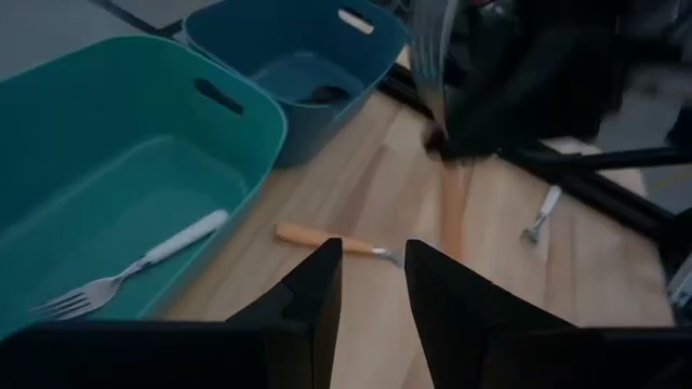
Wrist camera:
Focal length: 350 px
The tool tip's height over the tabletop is 25 centimeters.
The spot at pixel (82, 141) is 4 centimeters above the tabletop.
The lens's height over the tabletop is 34 centimeters.
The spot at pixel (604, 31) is 29 centimeters above the tabletop.
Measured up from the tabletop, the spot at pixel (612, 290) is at 0 centimeters.
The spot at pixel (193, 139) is 2 centimeters above the tabletop.
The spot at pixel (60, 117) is 7 centimeters above the tabletop.
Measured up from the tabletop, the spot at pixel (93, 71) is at 10 centimeters.
